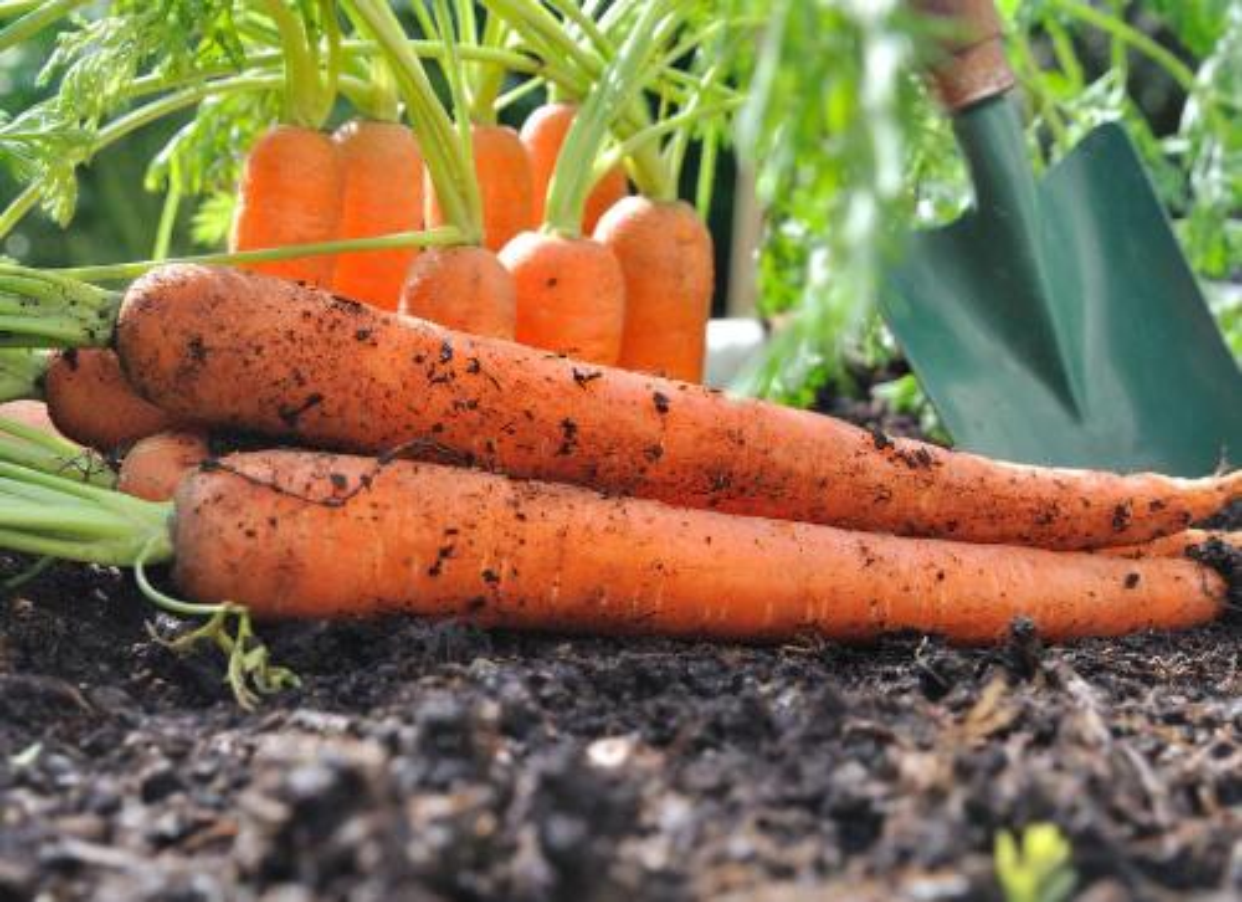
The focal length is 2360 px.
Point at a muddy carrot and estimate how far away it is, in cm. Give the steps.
Location: (98, 401)
Edges: (48, 366), (152, 433)
Span in pixels = √((152 - 48)² + (433 - 366)²) = 124 px
Actual span ≈ 2.2 cm
Depth = focal length × actual span / span in pixels = 2360 × 2.2 / 124 = 41.9 cm
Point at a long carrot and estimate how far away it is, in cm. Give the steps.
Location: (592, 423)
Edges: (85, 324), (1238, 493)
Span in pixels = √((1238 - 85)² + (493 - 324)²) = 1165 px
Actual span ≈ 20.5 cm
Depth = focal length × actual span / span in pixels = 2360 × 20.5 / 1165 = 41.5 cm
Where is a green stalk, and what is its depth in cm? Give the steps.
Location: (269, 252)
Edges: (45, 272), (458, 232)
Span in pixels = √((458 - 45)² + (272 - 232)²) = 415 px
Actual span ≈ 8.0 cm
Depth = focal length × actual span / span in pixels = 2360 × 8.0 / 415 = 45.5 cm
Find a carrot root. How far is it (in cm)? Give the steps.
Location: (629, 565)
Edges: (182, 528), (1218, 610)
Span in pixels = √((1218 - 182)² + (610 - 528)²) = 1039 px
Actual span ≈ 17.9 cm
Depth = focal length × actual span / span in pixels = 2360 × 17.9 / 1039 = 40.7 cm
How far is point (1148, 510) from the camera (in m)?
0.452
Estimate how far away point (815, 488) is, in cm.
43.4
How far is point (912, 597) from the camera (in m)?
0.424
